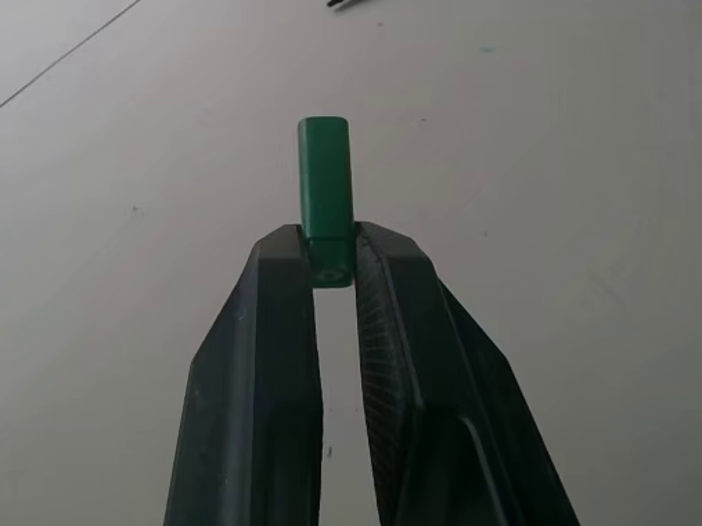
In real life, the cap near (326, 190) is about 3 centimetres long.
